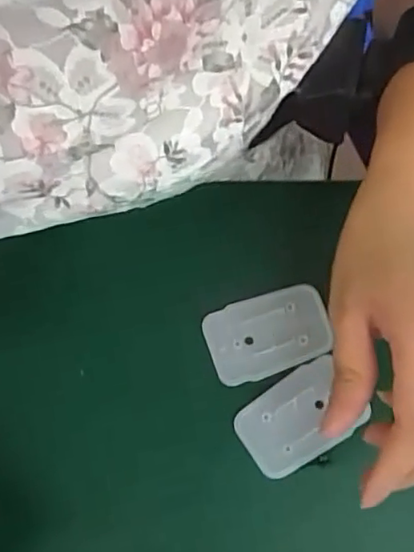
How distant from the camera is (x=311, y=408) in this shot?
31.4cm

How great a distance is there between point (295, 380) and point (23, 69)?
0.662 ft

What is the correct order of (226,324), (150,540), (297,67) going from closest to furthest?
(297,67), (226,324), (150,540)

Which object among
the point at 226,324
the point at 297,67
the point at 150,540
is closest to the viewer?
the point at 297,67

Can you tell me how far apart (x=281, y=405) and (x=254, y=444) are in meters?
0.03

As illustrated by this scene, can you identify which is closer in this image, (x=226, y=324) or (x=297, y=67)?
(x=297, y=67)

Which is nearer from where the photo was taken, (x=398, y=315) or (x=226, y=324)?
(x=398, y=315)

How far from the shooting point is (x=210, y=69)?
0.21 m

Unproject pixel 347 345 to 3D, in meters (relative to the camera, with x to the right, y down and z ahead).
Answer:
(0.060, 0.030, 0.245)

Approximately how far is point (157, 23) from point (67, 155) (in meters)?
0.06

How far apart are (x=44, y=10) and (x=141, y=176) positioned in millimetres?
64

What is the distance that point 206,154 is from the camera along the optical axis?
231 mm

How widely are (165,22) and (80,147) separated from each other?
5.2 cm

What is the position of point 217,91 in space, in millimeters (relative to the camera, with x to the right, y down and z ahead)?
(4, -64, 219)

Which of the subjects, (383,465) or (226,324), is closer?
(383,465)

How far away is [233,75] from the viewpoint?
217 mm

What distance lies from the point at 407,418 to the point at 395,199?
0.09 metres

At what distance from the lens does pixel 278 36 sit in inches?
8.31

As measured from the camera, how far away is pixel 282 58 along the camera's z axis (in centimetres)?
21.6

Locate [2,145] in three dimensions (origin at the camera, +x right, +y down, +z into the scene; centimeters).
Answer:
(-7.1, -4.4, 21.6)

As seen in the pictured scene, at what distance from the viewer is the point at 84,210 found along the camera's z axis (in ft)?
0.81

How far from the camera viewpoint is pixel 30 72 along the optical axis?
0.666ft

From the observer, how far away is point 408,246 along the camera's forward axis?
236 mm
